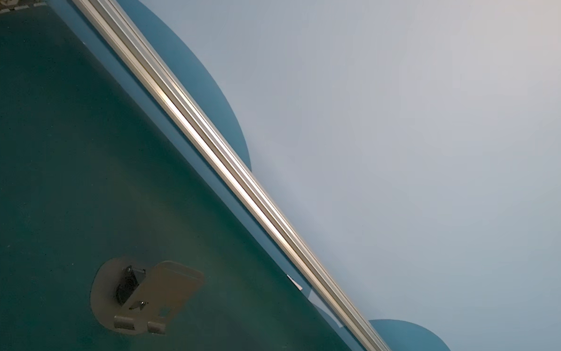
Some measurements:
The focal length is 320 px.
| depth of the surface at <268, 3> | 0.41 m |
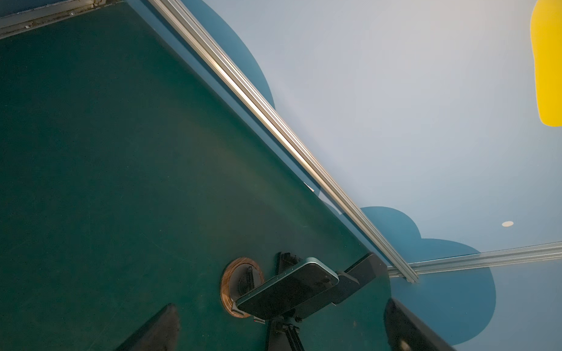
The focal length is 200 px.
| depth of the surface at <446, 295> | 0.71 m |
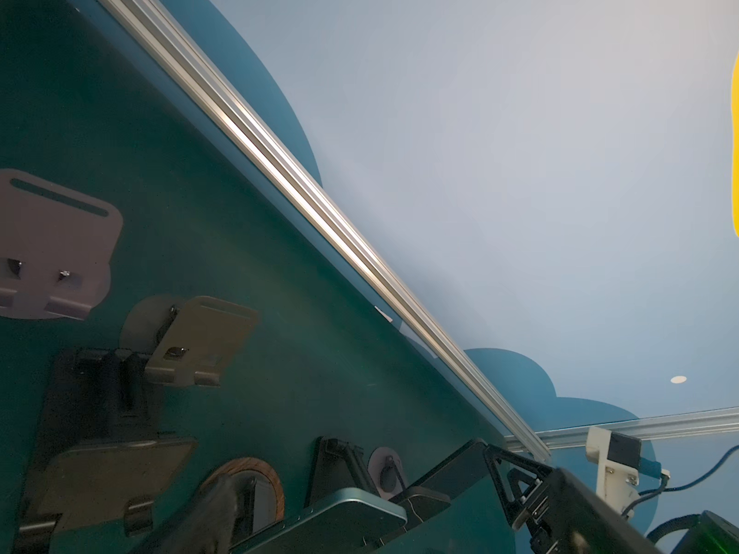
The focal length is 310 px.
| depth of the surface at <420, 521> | 0.29 m |
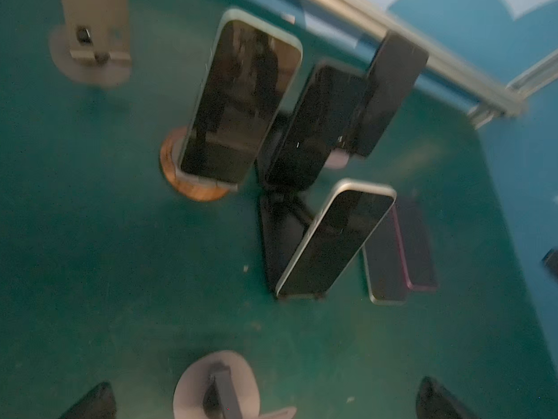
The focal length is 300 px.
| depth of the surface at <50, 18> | 0.34 m |
